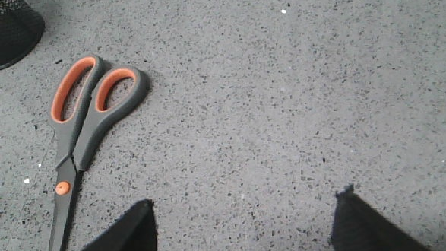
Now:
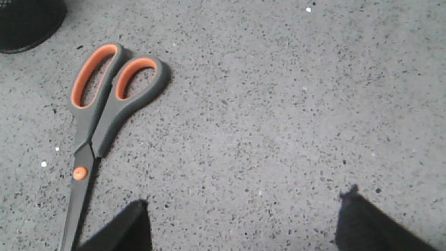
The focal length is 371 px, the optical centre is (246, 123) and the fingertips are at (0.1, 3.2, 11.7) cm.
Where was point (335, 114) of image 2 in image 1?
[313, 113]
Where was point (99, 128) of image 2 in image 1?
[80, 141]
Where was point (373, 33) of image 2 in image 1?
[347, 31]
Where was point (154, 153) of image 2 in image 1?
[136, 163]
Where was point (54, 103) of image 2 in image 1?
[35, 119]
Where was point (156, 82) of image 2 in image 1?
[136, 92]
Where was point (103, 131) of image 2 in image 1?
[85, 144]
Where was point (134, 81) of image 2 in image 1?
[113, 92]
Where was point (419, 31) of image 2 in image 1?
[392, 26]
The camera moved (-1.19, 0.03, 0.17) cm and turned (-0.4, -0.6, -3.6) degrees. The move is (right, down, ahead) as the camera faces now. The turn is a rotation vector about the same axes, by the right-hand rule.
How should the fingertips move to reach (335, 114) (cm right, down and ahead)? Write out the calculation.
In image 1: (313, 113)
Lens distortion: small
With the camera's turn undone = (313, 113) rotated by (0.4, 0.6, 3.6) degrees = (318, 115)
Shift in x = 318 − 335 = -17 px
Pixels from centre = 318 − 246 = 72 px
Depth = (focal length × move right − pixels from centre × move ahead) ÷ shift = (371 × (-1.19) − 72 × 0.17) ÷ (-17) = (-441.49 − 12.24) ÷ (-17) = -453.73 ÷ (-17) = 26.7 cm
Right of the camera = (x − centre x) × depth ÷ focal length = (335 − 246) × 26.7 ÷ 371 = 6.4 cm
Down from the camera = (y − centre y) × depth ÷ focal length = (114 − 123) × 26.7 ÷ 371 = -0.6 cm
Offset = (right, down, depth) − fingertips = (6.4, -0.6, 26.7) − (0.1, 3.2, 11.7) = (6.3, -3.8, 15.0) cm
Is that point where the fingertips would close? no
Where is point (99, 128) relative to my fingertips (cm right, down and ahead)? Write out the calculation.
In image 1: (80, 141)
Lens distortion: small
With the camera's turn undone = (80, 141) rotated by (0.4, 0.6, 3.6) degrees = (84, 128)
Shift in x = 84 − 99 = -15 px
Pixels from centre = 84 − 246 = -162 px
Depth = (focal length × move right − pixels from centre × move ahead) ÷ shift = (371 × (-1.19) − (-162) × 0.17) ÷ (-15) = (-441.49 − (-27.54)) ÷ (-15) = -413.95 ÷ (-15) = 27.6 cm
Right of the camera = (x − centre x) × depth ÷ focal length = (99 − 246) × 27.6 ÷ 371 = -10.9 cm
Down from the camera = (y − centre y) × depth ÷ focal length = (128 − 123) × 27.6 ÷ 371 = 0.4 cm
Offset = (right, down, depth) − fingertips = (-10.9, 0.4, 27.6) − (0.1, 3.2, 11.7) = (-11.0, -2.8, 15.9) cm
Is that point where the fingertips would close? no
